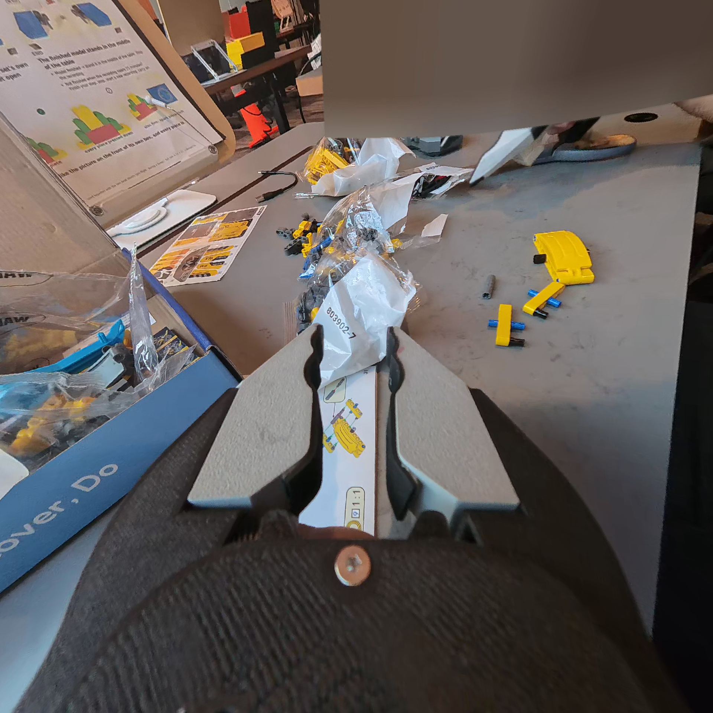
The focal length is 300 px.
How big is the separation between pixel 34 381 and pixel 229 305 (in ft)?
0.51

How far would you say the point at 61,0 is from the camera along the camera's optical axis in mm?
361

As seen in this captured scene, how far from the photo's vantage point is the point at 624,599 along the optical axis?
0.05 metres

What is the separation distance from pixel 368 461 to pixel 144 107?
1.811 feet

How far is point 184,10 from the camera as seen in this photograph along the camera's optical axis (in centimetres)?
137.6

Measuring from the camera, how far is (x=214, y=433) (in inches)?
3.09

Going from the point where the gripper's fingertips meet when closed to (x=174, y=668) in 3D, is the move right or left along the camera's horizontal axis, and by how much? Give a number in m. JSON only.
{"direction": "left", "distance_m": 0.024}

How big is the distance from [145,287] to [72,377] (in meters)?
0.15

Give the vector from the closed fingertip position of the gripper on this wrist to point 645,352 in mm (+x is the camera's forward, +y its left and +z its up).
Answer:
(36, -182, -13)

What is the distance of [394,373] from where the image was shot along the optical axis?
4.26 inches

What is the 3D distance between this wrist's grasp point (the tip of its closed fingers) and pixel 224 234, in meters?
0.37

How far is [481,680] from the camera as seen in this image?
3.9 cm

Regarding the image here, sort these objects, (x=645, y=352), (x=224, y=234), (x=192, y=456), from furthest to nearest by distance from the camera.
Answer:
(x=224, y=234), (x=645, y=352), (x=192, y=456)

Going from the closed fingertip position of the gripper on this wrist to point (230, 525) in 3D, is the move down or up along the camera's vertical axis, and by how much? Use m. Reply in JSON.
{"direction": "down", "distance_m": 0.048}

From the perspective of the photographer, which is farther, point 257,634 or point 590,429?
point 590,429

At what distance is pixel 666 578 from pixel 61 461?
360 millimetres

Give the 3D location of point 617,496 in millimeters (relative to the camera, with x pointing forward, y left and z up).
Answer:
(144, -126, -67)

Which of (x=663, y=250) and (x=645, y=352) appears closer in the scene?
(x=645, y=352)

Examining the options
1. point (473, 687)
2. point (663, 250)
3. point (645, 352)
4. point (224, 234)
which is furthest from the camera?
point (224, 234)

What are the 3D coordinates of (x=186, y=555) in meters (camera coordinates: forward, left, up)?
(0.054, 0.031, -0.036)

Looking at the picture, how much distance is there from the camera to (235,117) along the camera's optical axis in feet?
12.76

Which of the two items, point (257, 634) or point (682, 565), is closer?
point (257, 634)

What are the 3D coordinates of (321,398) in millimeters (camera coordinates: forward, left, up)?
(213, 25, -30)

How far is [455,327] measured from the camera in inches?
9.13

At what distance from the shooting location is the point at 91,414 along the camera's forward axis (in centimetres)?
18.5

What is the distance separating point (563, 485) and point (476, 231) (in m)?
0.30

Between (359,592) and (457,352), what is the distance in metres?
0.19
